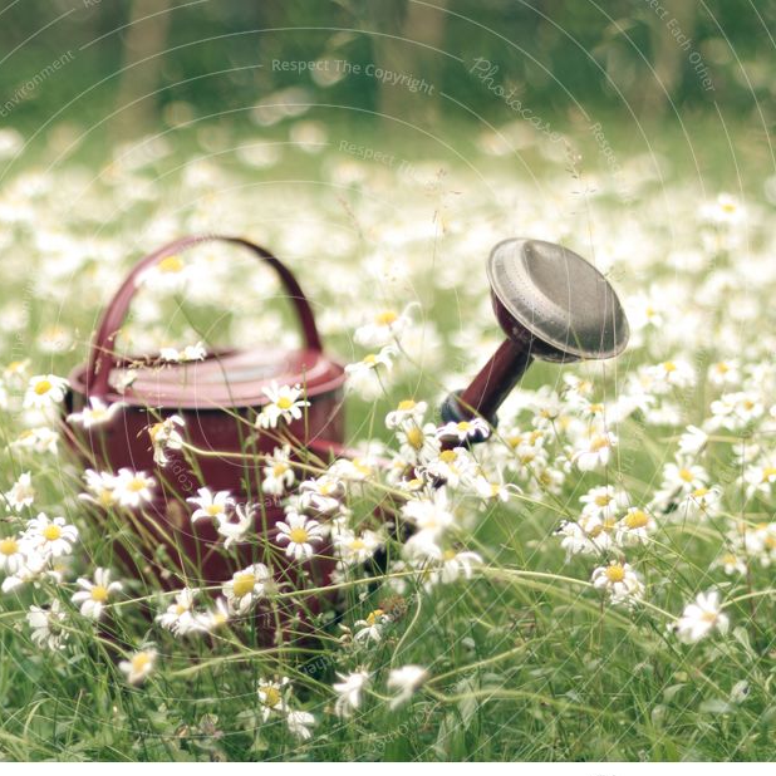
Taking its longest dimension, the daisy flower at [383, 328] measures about 0.046m.
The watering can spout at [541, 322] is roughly 0.094m across.
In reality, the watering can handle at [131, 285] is 0.149m wide.
